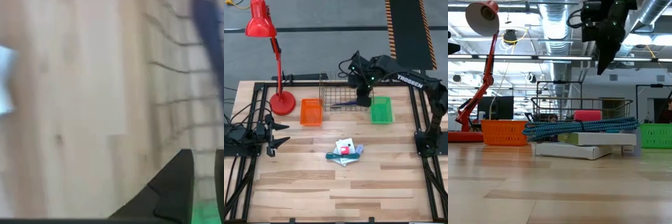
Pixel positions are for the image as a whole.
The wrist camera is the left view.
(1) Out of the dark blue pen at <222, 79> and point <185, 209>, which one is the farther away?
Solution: the dark blue pen at <222, 79>
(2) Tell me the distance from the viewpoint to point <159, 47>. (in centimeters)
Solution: Looks like 29.9 cm.
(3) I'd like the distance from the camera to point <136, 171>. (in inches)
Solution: Estimated at 12.2 in.
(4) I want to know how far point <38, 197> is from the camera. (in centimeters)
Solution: Around 32.9 cm.
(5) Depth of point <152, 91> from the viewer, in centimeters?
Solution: About 30.2 cm from the camera.
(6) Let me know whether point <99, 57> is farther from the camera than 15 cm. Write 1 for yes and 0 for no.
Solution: 1
